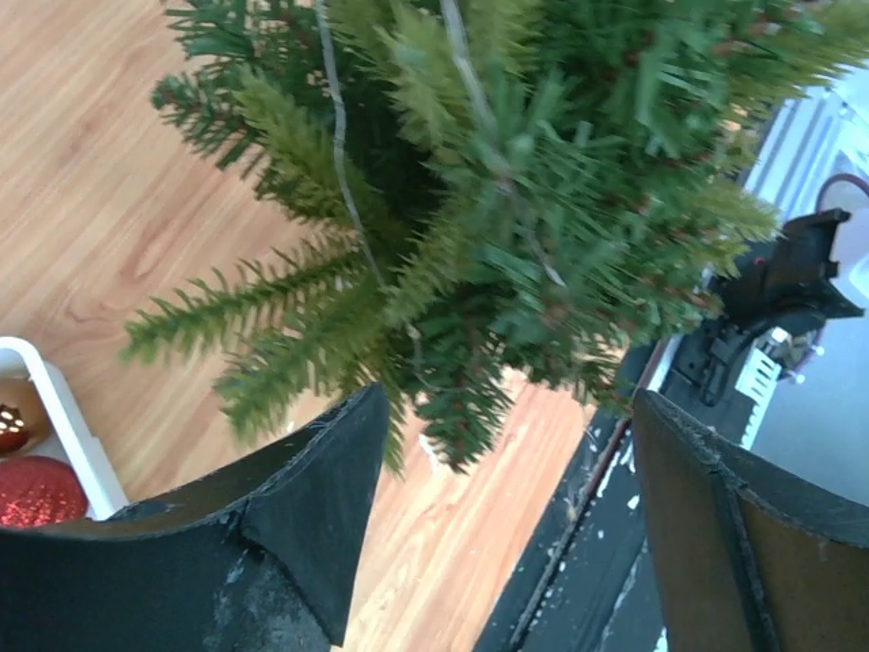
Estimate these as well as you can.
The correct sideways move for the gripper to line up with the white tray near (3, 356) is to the left.
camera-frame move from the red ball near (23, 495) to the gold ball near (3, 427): 35 mm to the left, 32 mm up and 27 mm forward
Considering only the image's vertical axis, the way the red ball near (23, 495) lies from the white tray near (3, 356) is down.
